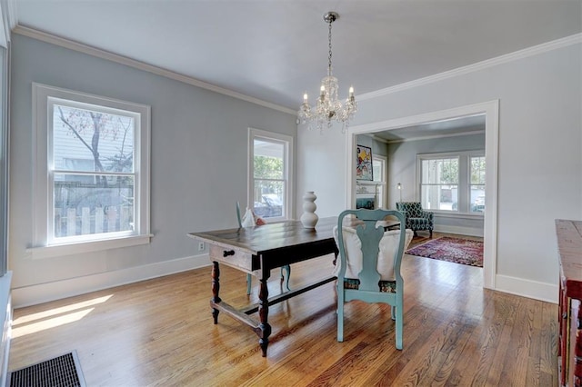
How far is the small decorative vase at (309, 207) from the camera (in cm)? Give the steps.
Opposite edges: (309, 191), (309, 228)
Physical size ≈ 36.5 cm
Apparent size = 228 - 191 = 37 px
Focal length ≈ 280 px
Depth = focal length × physical size / apparent size = 280 × 36.5 / 37 = 276.2 cm
